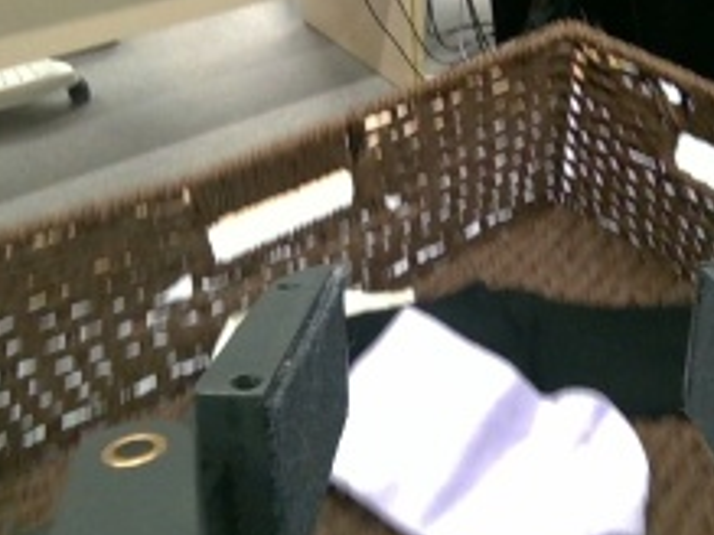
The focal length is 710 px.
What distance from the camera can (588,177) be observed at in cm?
41.8

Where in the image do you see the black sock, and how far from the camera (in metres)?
[572, 344], 0.350 metres

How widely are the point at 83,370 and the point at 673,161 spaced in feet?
1.007

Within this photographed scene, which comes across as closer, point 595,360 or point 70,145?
point 595,360

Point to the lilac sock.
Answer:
(490, 458)

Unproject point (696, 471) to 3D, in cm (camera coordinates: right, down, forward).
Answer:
(15.0, 9.0, 29.5)

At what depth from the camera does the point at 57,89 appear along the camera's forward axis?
6.106 feet

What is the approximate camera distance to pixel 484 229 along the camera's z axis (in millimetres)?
424

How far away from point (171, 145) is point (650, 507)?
1.607m

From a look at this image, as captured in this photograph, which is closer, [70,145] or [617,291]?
[617,291]

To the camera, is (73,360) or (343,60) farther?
(343,60)

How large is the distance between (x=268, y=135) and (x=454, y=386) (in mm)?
1507

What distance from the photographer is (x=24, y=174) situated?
1702 millimetres

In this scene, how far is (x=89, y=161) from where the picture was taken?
5.659 ft

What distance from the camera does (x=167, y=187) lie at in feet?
1.026

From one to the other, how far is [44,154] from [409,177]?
62.38 inches

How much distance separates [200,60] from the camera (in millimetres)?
2053

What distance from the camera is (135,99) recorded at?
1.923 metres

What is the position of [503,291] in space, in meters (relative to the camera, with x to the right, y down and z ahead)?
(0.079, 0.013, 0.373)
